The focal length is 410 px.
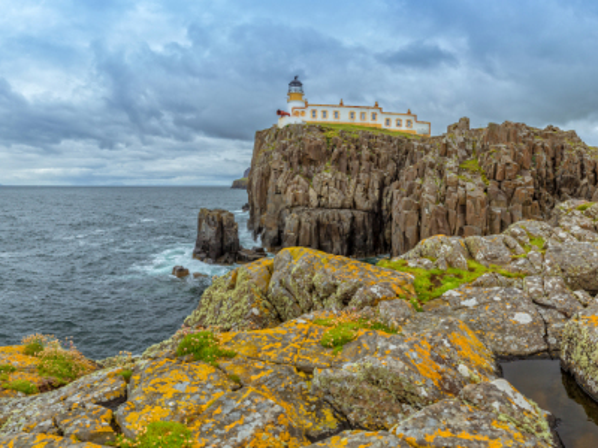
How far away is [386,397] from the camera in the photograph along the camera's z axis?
25.3 feet

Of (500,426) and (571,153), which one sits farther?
(571,153)

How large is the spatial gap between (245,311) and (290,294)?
70.0 inches

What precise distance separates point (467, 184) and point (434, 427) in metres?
50.5

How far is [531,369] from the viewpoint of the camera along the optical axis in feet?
35.7

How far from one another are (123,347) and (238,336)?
88.1ft

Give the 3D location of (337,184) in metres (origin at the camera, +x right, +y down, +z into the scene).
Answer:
(6.66, -7.14, 74.34)

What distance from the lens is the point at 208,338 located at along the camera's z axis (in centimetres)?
949

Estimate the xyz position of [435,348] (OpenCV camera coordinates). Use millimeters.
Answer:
(2813, 2604, 8687)

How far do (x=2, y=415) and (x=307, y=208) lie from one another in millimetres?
65699

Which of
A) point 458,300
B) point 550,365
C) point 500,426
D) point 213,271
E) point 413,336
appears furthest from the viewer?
point 213,271

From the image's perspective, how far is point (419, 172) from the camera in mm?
60977

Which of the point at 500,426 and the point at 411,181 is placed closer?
the point at 500,426

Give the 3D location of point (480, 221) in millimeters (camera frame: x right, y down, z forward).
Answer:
(21275, -238, 49763)

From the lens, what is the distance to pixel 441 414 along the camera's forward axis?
660 centimetres

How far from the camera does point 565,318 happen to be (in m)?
12.8

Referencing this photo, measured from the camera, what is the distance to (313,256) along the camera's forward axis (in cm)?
1565

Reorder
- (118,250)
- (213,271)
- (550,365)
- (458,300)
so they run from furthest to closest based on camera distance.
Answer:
(118,250) > (213,271) > (458,300) > (550,365)

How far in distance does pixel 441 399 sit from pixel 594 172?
194ft

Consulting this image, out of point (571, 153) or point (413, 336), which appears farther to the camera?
point (571, 153)

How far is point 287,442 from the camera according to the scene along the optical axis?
6.49 metres

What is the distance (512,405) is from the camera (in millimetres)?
7324

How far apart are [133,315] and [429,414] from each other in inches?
1494
